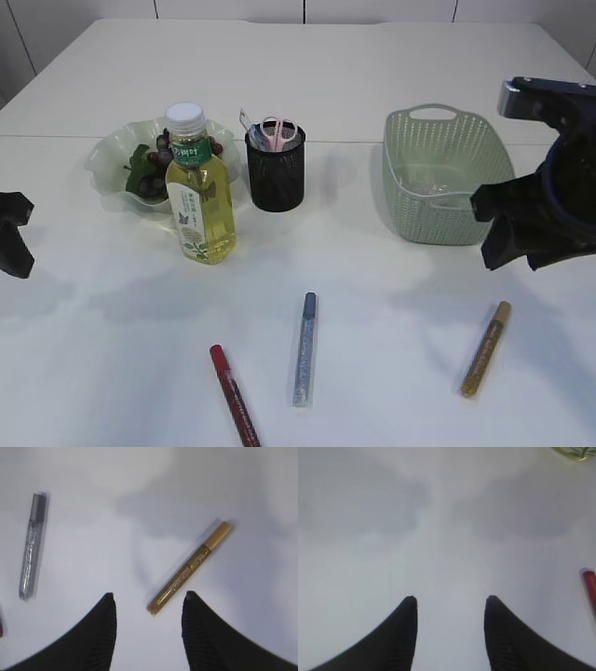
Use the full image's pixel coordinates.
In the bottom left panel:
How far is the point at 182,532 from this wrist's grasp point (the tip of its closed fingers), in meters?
0.148

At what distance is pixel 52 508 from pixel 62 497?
0.062ft

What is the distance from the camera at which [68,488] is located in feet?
0.903

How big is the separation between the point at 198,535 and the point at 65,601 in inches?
7.14

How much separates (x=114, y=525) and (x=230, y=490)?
0.135 m

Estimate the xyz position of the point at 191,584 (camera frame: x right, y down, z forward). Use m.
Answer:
(0.048, 0.040, 0.260)

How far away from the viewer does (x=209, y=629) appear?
0.268 ft

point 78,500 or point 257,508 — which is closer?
point 257,508

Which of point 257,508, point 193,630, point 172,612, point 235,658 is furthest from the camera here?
point 172,612

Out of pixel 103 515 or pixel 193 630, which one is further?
pixel 103 515

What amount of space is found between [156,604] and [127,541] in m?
0.079

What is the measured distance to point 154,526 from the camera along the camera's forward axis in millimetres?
262

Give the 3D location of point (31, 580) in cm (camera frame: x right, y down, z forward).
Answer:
(-14.8, 3.8, 28.7)

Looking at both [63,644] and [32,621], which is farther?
[32,621]

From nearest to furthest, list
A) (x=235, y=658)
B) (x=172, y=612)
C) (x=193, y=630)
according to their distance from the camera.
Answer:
1. (x=235, y=658)
2. (x=193, y=630)
3. (x=172, y=612)

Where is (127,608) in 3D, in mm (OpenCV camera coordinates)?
(-27, 71, 275)

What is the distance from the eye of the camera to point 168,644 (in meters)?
0.269

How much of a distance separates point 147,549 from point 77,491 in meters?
0.109

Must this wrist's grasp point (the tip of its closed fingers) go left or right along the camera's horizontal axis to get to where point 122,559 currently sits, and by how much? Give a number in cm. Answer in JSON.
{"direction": "left", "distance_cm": 3.2}

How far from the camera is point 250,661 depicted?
0.063 m

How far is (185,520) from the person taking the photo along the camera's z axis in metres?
0.255

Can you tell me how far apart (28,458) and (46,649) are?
0.279 meters

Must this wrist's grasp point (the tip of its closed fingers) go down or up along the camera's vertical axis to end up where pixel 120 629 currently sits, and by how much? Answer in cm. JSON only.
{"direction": "down", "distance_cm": 7.1}

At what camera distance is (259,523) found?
243 mm

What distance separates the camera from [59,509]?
280 millimetres

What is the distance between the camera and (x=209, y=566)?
10.05 inches

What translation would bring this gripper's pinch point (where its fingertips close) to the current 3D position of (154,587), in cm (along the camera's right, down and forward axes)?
(0.6, 1.9, 14.6)
